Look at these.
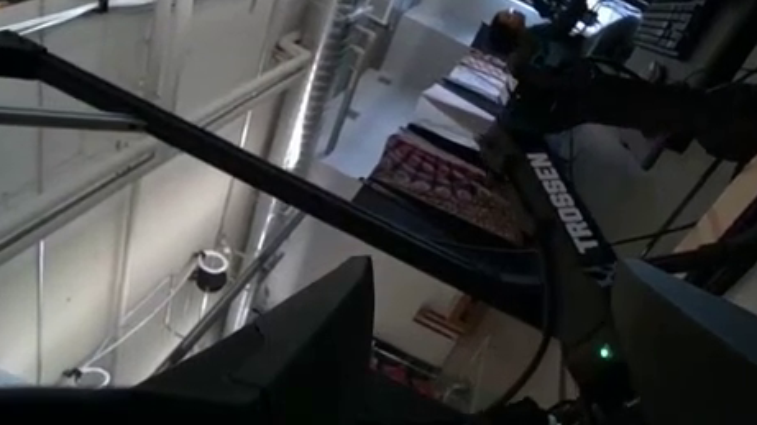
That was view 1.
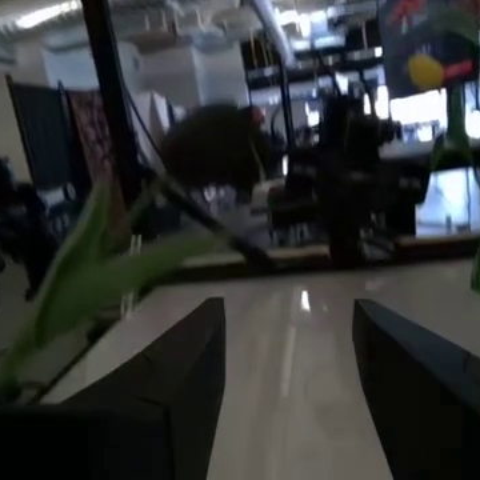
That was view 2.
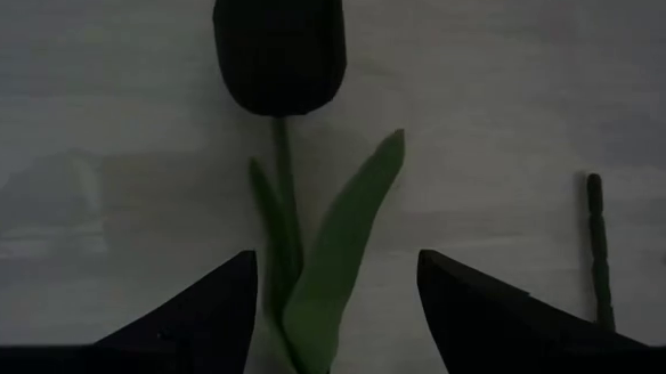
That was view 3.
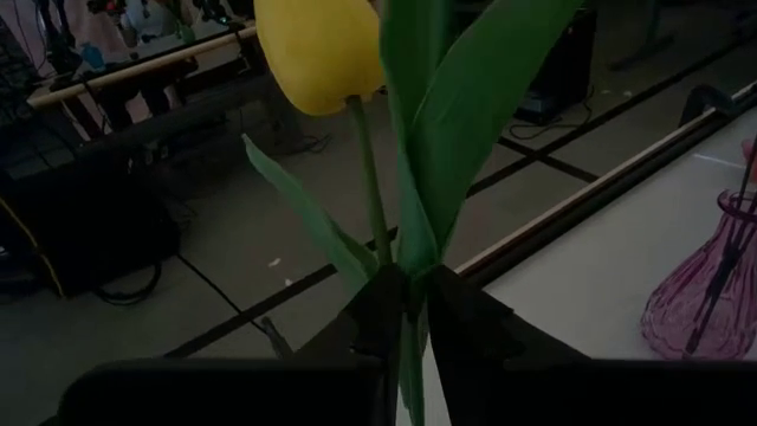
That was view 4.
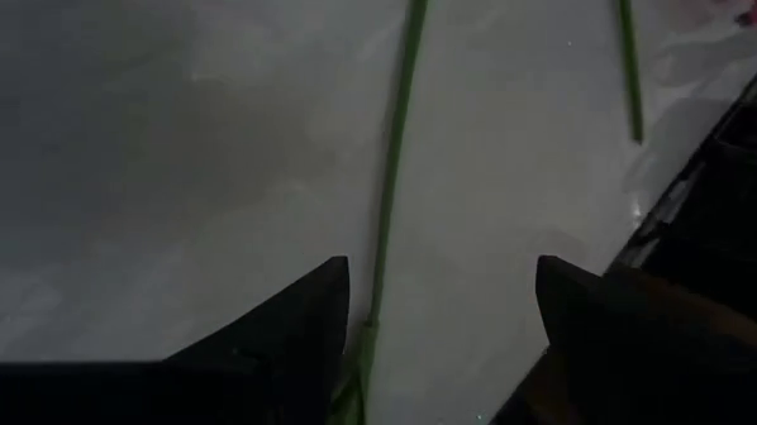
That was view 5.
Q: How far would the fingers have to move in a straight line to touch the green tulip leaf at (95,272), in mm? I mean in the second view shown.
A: Roughly 91mm.
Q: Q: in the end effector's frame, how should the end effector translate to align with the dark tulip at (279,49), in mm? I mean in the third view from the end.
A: I'd say 17mm to the left and 60mm up.
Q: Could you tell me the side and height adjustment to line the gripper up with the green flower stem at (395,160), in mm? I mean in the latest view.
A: That's 15mm to the left and 15mm up.
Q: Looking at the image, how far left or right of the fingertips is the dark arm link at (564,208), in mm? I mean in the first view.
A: Should be 73mm to the right.
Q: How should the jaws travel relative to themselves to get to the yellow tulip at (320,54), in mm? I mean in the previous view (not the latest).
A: 28mm to the left, 62mm up and 23mm forward, relative to the hand.
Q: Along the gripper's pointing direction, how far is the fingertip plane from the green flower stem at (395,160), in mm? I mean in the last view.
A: Approx. 64mm.
